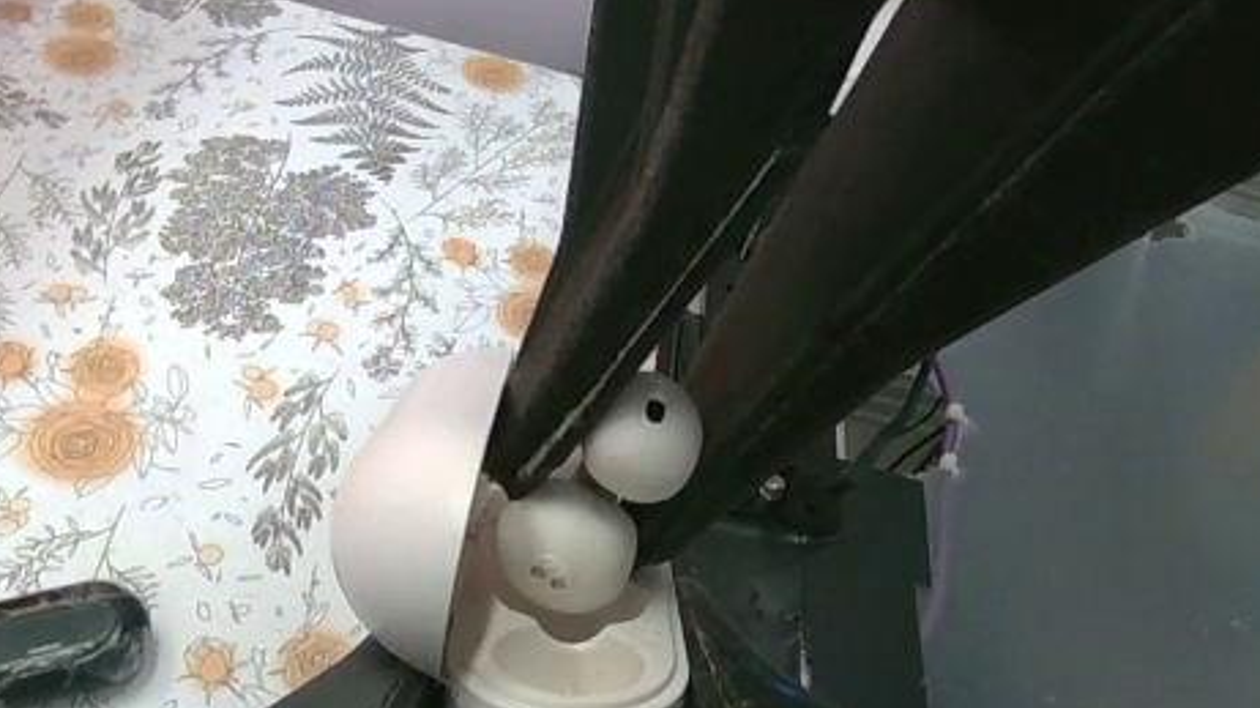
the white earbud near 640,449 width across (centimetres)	1.1
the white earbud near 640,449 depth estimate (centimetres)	10.6
